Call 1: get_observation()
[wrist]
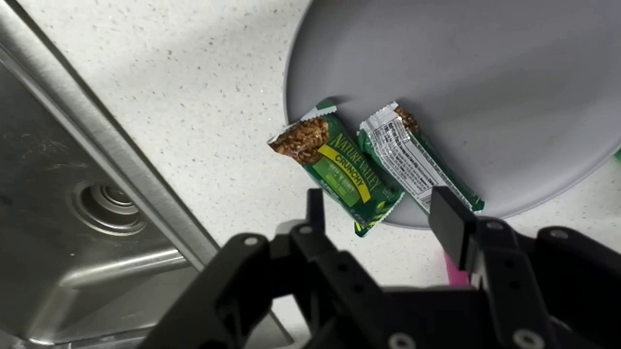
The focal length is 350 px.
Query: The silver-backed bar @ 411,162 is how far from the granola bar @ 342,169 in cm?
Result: 5.4 cm
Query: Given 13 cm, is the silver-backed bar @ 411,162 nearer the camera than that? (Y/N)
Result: N
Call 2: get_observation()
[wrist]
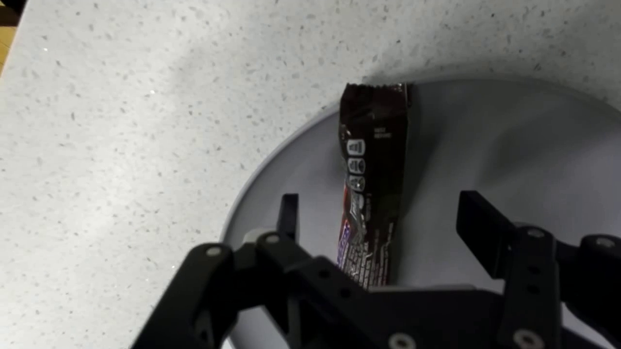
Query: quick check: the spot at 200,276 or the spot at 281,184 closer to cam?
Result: the spot at 200,276
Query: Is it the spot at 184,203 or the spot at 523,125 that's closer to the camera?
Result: the spot at 523,125
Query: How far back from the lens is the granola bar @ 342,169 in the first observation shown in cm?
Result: 27.6 cm
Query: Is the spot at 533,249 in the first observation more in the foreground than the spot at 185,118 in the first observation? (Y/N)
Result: Y
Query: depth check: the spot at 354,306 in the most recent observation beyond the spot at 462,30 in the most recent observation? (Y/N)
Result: N
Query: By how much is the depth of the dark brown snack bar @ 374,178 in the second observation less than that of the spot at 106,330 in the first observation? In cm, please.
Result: 37.8 cm
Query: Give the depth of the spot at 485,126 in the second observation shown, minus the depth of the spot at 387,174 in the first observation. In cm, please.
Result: -11.7 cm
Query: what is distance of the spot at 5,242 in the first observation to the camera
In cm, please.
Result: 58.0 cm
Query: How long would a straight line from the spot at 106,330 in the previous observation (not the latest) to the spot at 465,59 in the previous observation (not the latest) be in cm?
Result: 60.3 cm
